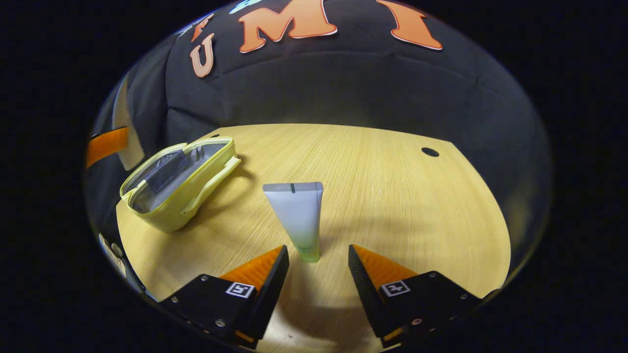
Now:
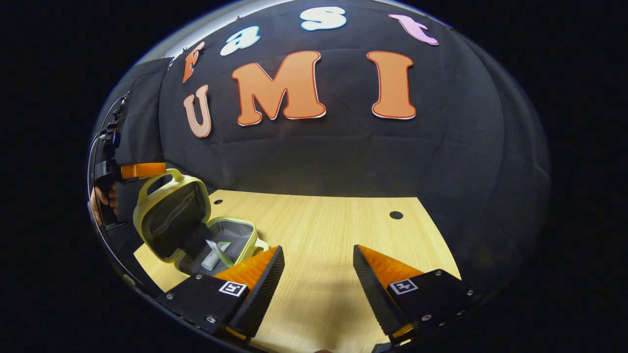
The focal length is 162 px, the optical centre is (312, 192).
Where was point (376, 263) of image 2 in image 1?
on the gripper
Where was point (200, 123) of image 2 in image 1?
[203, 64]
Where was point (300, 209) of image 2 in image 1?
[306, 135]
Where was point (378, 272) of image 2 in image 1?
on the gripper
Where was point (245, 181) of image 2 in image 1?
[247, 112]
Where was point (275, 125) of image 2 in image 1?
[279, 46]
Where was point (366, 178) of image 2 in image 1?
[390, 103]
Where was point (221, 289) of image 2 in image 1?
on the gripper
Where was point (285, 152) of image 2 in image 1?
[291, 71]
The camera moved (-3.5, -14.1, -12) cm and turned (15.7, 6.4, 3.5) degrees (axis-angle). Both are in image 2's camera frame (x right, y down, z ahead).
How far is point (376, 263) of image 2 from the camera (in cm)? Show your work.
Same point in image 1: it moves with the camera, so can't triangulate
Depth ~ 10.6 cm
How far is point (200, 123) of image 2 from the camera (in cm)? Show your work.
Same point in image 1: (203, 64)
Lens distortion: too large to triangulate
Depth ~ 56.0 cm
